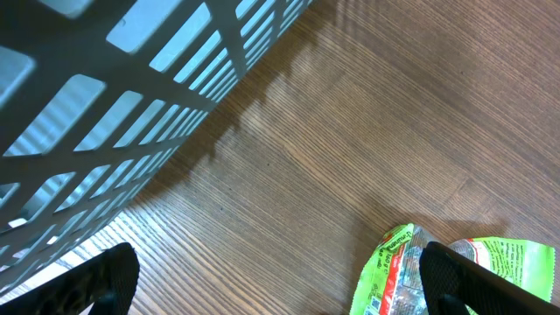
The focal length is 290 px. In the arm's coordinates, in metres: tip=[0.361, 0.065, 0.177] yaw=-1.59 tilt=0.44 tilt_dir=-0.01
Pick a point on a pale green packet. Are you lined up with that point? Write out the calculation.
Pale green packet: pixel (518, 259)
Where the gripper would land: (280, 189)
Offset right in the image ≈ 0.226 m
Offset up in the image ≈ -0.062 m
Image right, in the arm's axes = (cos(yaw), sin(yaw)) = (cos(-1.59), sin(-1.59)) = (-0.019, -1.000)
Image up, in the arm's axes = (-sin(yaw), cos(yaw)) = (1.000, -0.019)
Move = offset right × image right + offset up × image up = 0.226 × (-0.019, -1.000) + (-0.062) × (1.000, -0.019) = (-0.066, -0.225) m
Goal = tip + move = (0.361, 0.065) + (-0.066, -0.225) = (0.295, -0.160) m
Distance to move = √((-0.066)² + (-0.225)²) = 0.234 m
Lined up (within 0.02 m)? 0.234 ≥ 0.02, so no
